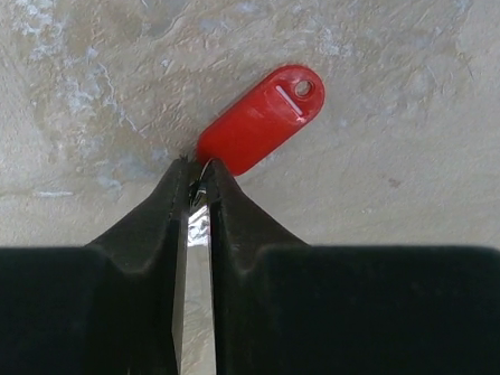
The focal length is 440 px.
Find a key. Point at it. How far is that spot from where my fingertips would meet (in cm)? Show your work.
Where the fingertips would meet: pixel (205, 170), depth ~ 15.0 cm
Key: pixel (263, 118), depth ~ 14.1 cm
Forward = object depth - fingertip depth = 14.1 - 15.0 = -0.9 cm
Right of the fingertips ~ 1.9 cm
Down from the fingertips ~ -1.8 cm
Straight-line distance = sqrt(forward**2 + right**2 + down**2) = sqrt((-0.9)**2 + 1.9**2 + (-1.8)**2) = 2.8 cm
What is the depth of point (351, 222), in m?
0.174
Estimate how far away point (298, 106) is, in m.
0.142
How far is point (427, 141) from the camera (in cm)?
16.2
